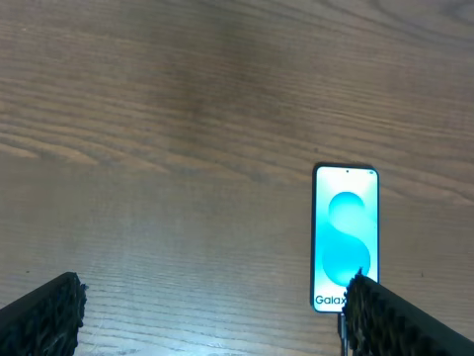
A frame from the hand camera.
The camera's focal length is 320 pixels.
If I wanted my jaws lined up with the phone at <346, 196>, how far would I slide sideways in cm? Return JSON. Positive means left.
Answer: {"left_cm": -14}
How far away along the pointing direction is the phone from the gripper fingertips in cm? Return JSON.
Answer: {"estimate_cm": 24}
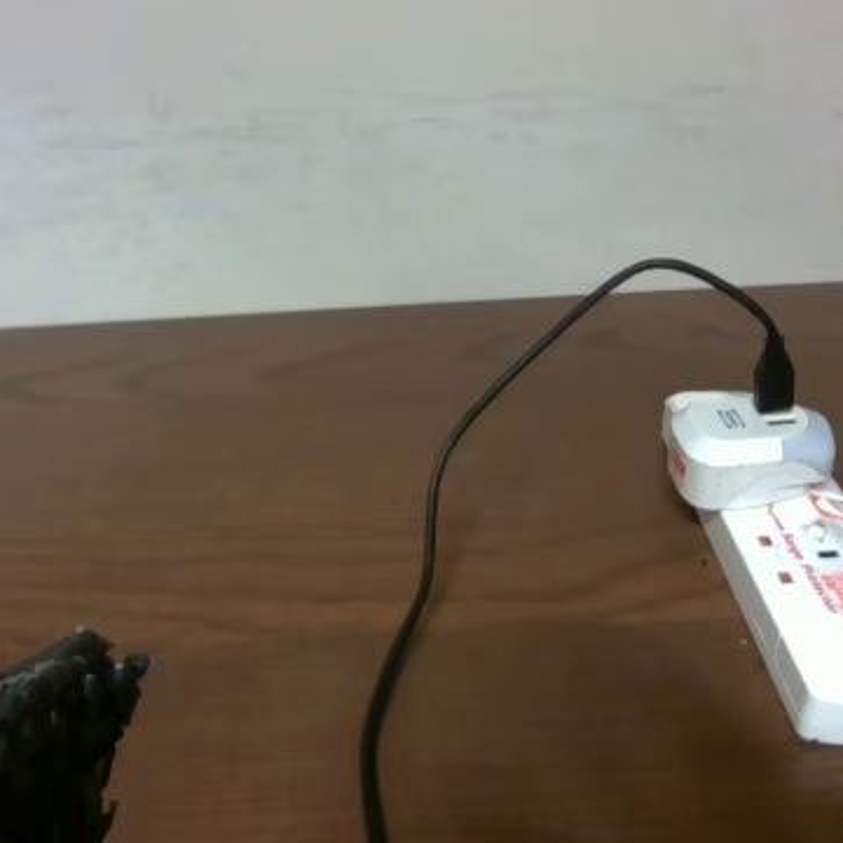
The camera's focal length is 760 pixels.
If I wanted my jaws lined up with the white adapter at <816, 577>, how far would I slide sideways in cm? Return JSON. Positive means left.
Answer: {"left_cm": -13}
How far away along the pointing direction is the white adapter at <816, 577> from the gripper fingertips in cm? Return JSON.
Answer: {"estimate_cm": 17}
